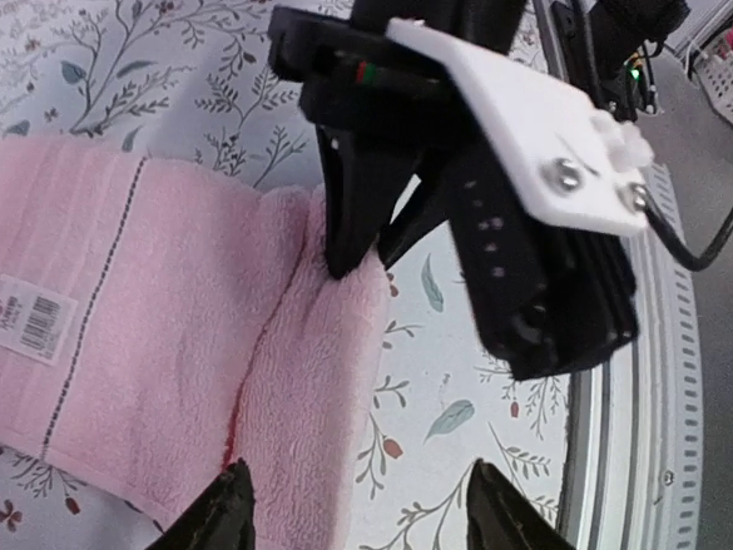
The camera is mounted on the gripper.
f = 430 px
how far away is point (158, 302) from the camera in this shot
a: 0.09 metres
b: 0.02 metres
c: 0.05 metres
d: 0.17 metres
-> d
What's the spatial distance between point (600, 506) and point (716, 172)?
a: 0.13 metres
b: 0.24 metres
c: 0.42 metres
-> c
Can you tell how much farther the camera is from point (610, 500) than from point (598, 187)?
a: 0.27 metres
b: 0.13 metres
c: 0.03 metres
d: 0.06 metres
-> b
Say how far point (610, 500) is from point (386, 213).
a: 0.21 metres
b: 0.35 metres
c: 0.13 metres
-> a
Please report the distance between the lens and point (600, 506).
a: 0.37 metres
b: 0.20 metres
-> b
